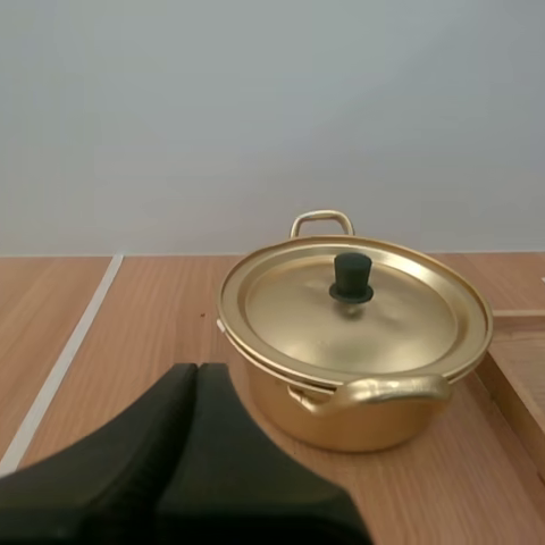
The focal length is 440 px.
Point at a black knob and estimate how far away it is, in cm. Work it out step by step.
Position in the image: (351, 288)
Edge pixels: (351, 252), (351, 303)
Size in the image = 303 - 252 = 51 px
True size ≈ 3.2 cm
Depth = focal length · true size / size in the image = 440 · 3.2 / 51 = 27.6 cm
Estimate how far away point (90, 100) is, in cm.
41.9
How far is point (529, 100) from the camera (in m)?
0.41
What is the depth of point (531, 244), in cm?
48.9
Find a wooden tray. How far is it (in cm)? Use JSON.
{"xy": [541, 374], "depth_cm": 31.2}
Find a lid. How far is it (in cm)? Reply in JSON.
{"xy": [328, 309], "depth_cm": 27.2}
